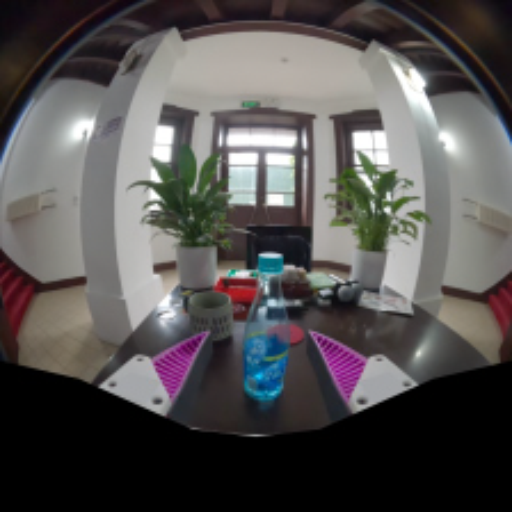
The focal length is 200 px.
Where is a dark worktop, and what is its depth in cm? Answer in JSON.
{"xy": [389, 344], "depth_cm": 36.6}
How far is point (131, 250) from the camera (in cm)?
124.7
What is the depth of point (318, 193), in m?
3.421
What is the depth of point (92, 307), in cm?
112.1
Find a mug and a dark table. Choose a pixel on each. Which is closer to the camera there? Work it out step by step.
Mug: at (211, 312), depth ~ 39.1 cm
Dark table: at (229, 394), depth ~ 26.6 cm
Depths: 26.6 < 39.1
Closer to the camera: dark table
